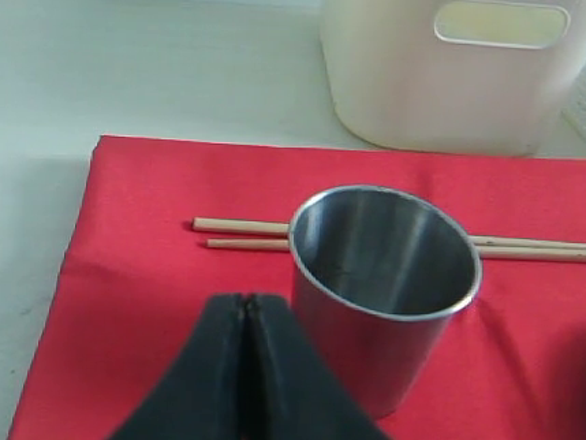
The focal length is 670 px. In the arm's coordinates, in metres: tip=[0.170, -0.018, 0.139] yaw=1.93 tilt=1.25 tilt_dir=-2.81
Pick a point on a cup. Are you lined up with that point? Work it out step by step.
Cup: at (383, 278)
Spot straight below the gripper: below the image
Offset right in the image ≈ 0.074 m
Offset up in the image ≈ 0.138 m
Image right, in the arm's axes = (cos(yaw), sin(yaw)) = (cos(1.93), sin(1.93)) = (-0.352, 0.936)
Image up, in the arm's axes = (-sin(yaw), cos(yaw)) = (-0.936, -0.352)
Move = offset right × image right + offset up × image up = 0.074 × (-0.352, 0.936) + 0.138 × (-0.936, -0.352) = (-0.155, 0.021) m
Target = tip + move = (0.170, -0.018) + (-0.155, 0.021) = (0.015, 0.003) m
Distance to move = √((-0.155)² + 0.021²) = 0.156 m
Lined up (within 0.02 m)? 0.156 ≥ 0.02, so no
